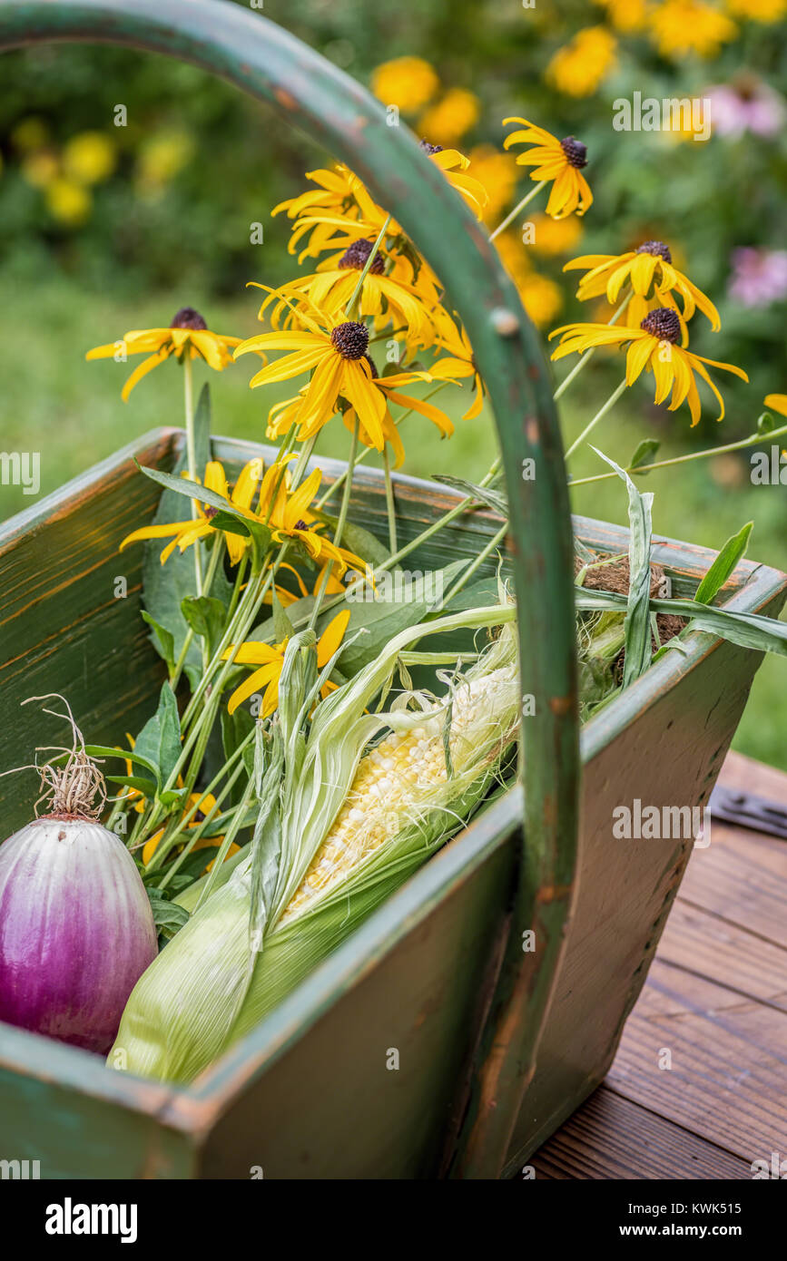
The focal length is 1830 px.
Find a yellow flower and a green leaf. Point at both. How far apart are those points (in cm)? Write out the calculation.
Yellow flower: pixel (651, 357), depth ≈ 71.3 cm
Green leaf: pixel (635, 578), depth ≈ 70.6 cm
Offset in the image plane ≈ 8.6 cm
Depth offset = 71.3 − 70.6 = 0.7 cm
Distance = √(offset in the image plane² + depth offset²) = √(8.6² + 0.7²) = 8.6 cm
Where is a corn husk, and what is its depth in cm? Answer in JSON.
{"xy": [294, 840], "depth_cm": 66.5}
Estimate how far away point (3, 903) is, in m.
0.654
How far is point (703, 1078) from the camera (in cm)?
80.4
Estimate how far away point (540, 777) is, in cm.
55.5
